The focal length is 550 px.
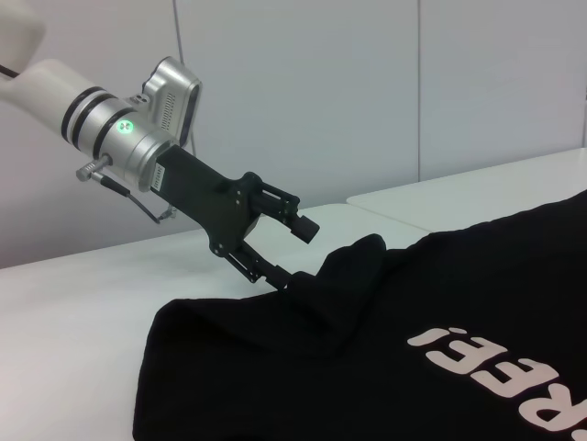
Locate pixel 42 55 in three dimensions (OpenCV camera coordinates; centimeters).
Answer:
(-33.0, -21.4, 72.3)

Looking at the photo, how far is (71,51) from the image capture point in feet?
2.438

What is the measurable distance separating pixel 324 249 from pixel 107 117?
0.955ft

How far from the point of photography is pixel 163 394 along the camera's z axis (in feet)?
1.243

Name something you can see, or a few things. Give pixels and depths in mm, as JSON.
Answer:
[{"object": "pale wall", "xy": [367, 92], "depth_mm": 917}, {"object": "sleeve", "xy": [357, 256], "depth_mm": 561}]

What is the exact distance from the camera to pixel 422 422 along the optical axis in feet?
1.091

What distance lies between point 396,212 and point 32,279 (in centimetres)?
48.1

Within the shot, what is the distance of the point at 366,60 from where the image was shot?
35.44 inches

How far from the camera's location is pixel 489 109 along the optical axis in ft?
3.365

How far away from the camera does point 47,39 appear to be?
2.400 ft

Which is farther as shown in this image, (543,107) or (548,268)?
(543,107)

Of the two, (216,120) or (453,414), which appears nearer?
(453,414)

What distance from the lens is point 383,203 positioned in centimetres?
85.9

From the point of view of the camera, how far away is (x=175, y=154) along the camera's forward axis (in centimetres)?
50.7

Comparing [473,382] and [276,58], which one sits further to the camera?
[276,58]

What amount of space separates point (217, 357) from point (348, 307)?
0.403 feet

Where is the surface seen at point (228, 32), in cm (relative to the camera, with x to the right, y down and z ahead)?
(-10.2, -27.4, 81.0)

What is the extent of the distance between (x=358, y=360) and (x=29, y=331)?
0.311 metres
